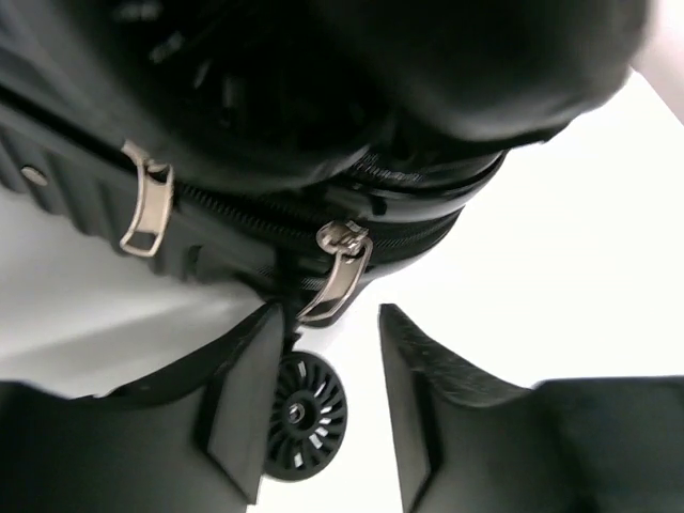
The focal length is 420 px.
Query: how much do we shift the wrist sideways to center the fingers on the caster wheel at [310, 406]
A rough figure will do. Reply in plain English.
Result: With respect to the gripper tips, the lateral displacement of the caster wheel at [310, 406] is 1 cm left.
Query: Let me know the depth of the caster wheel at [310, 406]. A rough figure will do. Reply in plain English.
Result: The photo places the caster wheel at [310, 406] at a depth of 20 cm.
